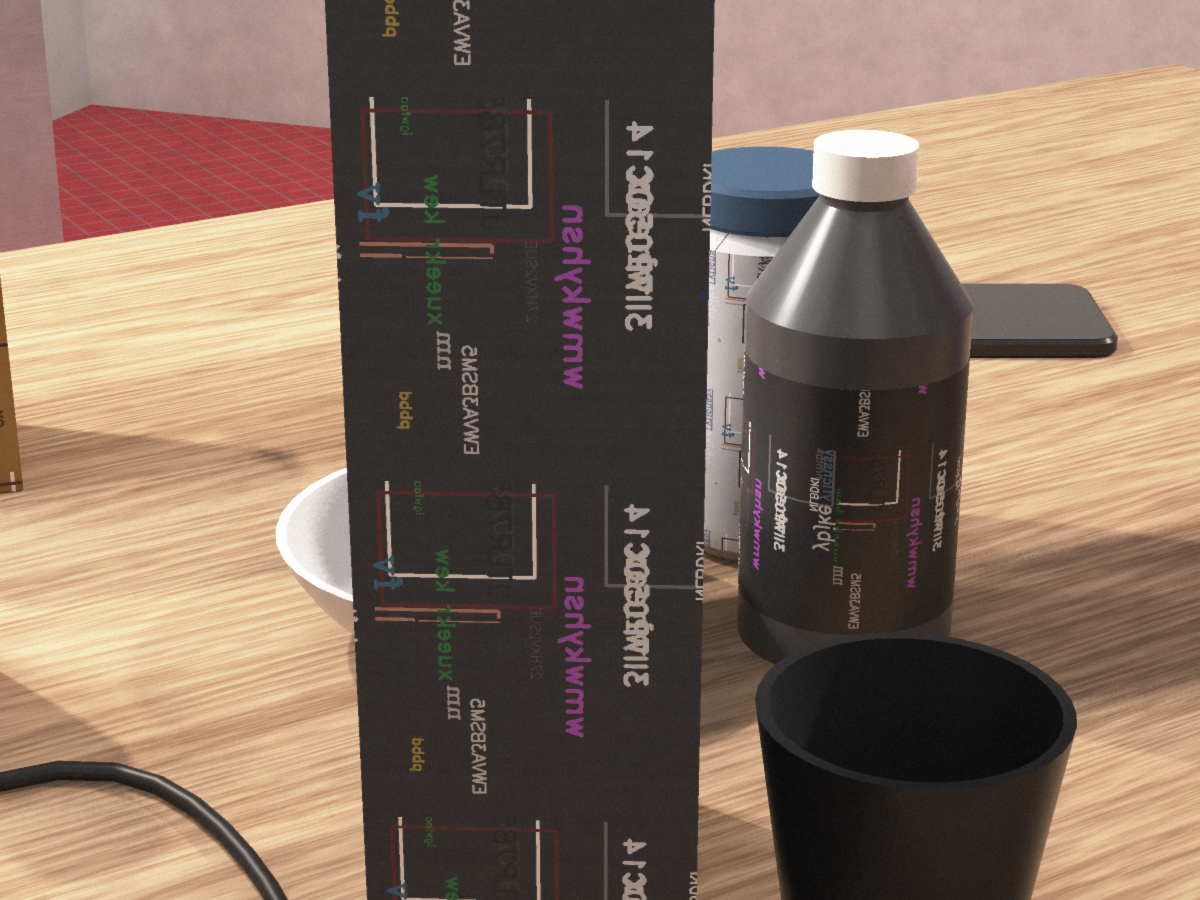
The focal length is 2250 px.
- Seen from the camera, which is farther off, the bottle at (852, 413) or the spot at pixel (991, 139)? Tell me briefly.
- The spot at pixel (991, 139) sits farther back.
- camera to the spot at pixel (87, 352) distance pls
Tell me briefly.
- Its depth is about 36.9 in.
- I need the depth offset of the spot at pixel (964, 509) relative to the spot at pixel (911, 262), please. Tell me briefly.
- Around 5.9 in, I think.
- Is it the case that the spot at pixel (464, 502) is closer to the camera than the spot at pixel (1183, 559)? Write 1 for yes and 0 for no.
- 1
- Work out how far the spot at pixel (464, 502) is from the bottle at (852, 413). Tell me briefly.
- Roughly 11.5 in.
- i need the depth for the spot at pixel (352, 779)
Tell me briefly.
- About 24.6 in.
- Determine the distance from the spot at pixel (87, 352) to the spot at pixel (991, 139). Tell me briefly.
- Straight line: 21.6 in.
- Now find how far the spot at pixel (1183, 559) is from the spot at pixel (964, 509). Tell me briefly.
- 3.1 in
